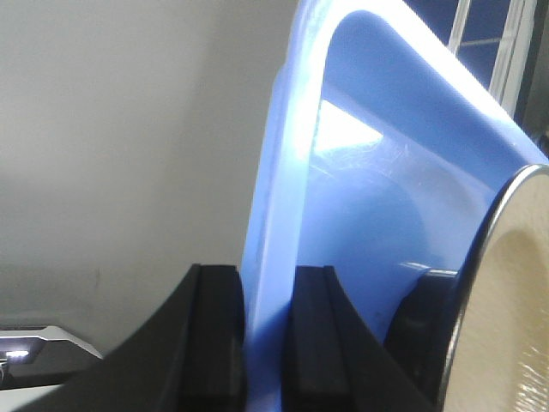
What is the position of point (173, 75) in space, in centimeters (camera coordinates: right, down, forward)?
(-25.8, -31.5, 119.1)

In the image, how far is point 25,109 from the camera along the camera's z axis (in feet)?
3.347

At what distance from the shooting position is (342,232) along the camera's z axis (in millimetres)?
215

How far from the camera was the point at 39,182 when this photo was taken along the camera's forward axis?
1.029 meters

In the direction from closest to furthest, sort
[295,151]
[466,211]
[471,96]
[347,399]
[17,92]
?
[347,399]
[295,151]
[471,96]
[466,211]
[17,92]

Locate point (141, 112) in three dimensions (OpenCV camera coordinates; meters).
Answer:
(-0.310, -0.187, 1.055)

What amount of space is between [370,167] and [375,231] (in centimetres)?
3.5

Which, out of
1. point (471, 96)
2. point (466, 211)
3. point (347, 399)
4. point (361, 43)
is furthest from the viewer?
point (466, 211)

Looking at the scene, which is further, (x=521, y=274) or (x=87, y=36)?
(x=87, y=36)

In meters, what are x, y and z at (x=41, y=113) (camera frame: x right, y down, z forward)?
(-0.541, -0.177, 1.027)

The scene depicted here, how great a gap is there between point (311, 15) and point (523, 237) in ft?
0.551

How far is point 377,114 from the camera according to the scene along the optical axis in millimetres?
213

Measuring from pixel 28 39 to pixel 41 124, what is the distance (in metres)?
0.199

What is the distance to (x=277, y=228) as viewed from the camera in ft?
0.391

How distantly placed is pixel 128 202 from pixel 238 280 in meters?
1.124

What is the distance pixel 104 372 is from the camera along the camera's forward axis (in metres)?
0.067

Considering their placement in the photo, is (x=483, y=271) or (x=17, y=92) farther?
(x=17, y=92)

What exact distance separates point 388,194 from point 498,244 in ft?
0.196

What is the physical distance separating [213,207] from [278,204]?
4.013 feet

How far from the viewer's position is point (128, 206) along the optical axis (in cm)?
116.9

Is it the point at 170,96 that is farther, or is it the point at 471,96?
the point at 170,96

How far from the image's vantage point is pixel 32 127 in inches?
40.09

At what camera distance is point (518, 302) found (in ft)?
0.813
